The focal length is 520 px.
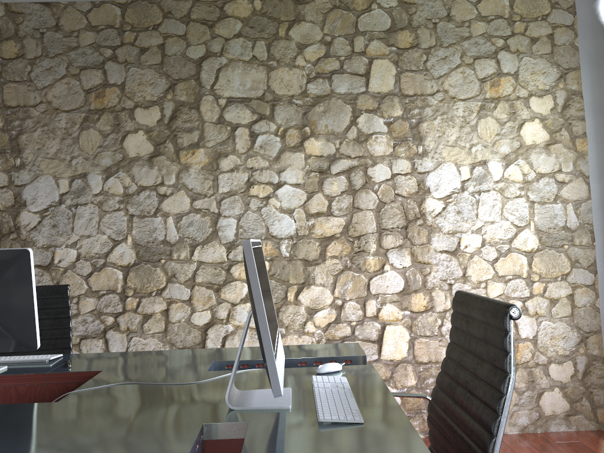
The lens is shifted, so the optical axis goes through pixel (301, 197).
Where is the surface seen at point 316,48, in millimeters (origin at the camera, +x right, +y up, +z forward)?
(92, 954, 3340)

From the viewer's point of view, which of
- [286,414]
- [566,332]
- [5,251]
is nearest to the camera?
[286,414]

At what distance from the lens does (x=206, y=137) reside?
328 centimetres

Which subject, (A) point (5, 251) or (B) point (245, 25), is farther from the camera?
(B) point (245, 25)

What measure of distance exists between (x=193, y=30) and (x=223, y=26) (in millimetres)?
197

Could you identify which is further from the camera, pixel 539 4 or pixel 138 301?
pixel 539 4

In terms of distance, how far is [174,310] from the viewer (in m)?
3.18

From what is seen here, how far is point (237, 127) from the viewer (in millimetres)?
3286

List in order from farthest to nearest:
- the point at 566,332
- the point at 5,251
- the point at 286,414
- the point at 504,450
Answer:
the point at 566,332, the point at 504,450, the point at 5,251, the point at 286,414

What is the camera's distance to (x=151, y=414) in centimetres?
147

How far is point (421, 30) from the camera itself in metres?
3.36

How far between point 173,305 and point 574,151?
269cm

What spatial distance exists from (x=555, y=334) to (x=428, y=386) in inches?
33.4

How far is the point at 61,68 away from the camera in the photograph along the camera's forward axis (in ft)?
10.8

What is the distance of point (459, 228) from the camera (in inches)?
128

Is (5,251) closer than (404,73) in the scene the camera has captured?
Yes

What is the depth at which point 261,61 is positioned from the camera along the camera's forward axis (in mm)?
3327

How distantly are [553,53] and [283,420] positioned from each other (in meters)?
3.00

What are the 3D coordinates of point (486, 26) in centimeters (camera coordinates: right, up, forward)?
(120, 111, 338)

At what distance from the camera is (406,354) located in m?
3.20

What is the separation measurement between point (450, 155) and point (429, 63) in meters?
0.60

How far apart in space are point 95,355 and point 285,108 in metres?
1.79

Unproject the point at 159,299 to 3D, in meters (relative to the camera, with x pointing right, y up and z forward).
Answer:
(-0.87, -0.63, 3.18)
